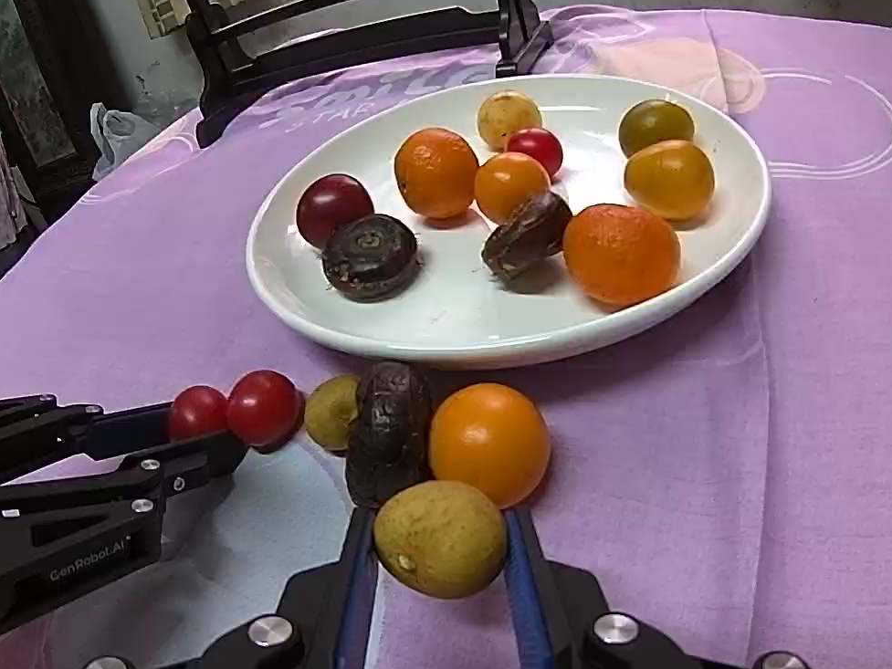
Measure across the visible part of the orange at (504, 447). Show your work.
Real span ≈ 3.8 cm
Opposite edges: (433, 414), (549, 469)
Span in the image = √((549 - 433)² + (469 - 414)²) = 128 px
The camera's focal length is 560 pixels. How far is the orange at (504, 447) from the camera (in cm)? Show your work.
Depth = focal length × real span / span in the image = 560 × 3.8 / 128 = 16.6 cm
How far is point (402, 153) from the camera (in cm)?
26.0
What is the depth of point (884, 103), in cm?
25.0
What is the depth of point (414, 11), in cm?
98.3
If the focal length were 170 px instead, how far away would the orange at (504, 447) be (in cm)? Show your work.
Depth = focal length × real span / span in the image = 170 × 3.8 / 128 = 5.0 cm
